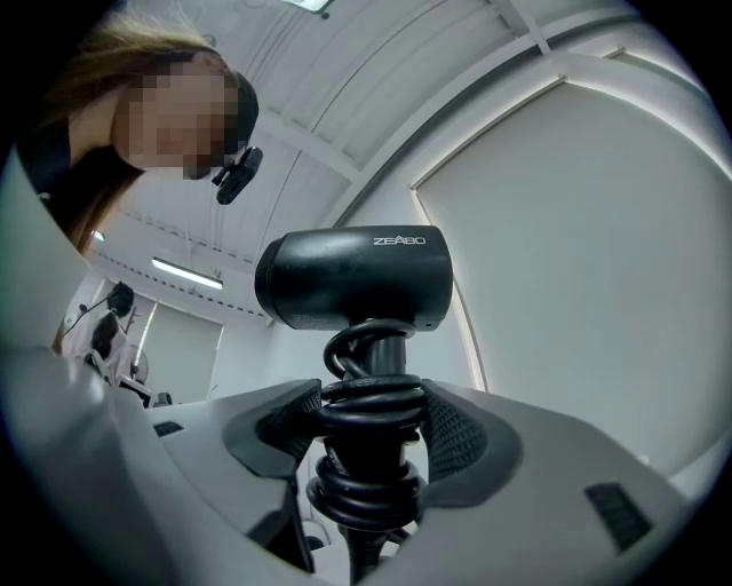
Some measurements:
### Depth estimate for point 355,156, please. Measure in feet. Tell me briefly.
About 4.6 ft from the camera.

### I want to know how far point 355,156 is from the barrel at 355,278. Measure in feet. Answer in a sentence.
They're about 6.0 ft apart.

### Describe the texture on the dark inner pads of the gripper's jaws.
The dark pads have a raised, grid-like textured surface.

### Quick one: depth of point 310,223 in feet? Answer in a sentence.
The camera is 6.7 ft from point 310,223.

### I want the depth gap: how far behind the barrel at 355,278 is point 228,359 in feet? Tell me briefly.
Approximately 11.0 ft.

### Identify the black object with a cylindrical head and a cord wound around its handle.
It looks like a black hair dryer with its cord wrapped around the handle.

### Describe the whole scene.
A gripper with light grey jaws and dark pads is around the handle of a black hair dryer in a bright, white-walled room. A person with long hair, a pixelated face and dark headgear leans in at the upper left. Ceiling lights and large pale panels edged with light are visible in the background.

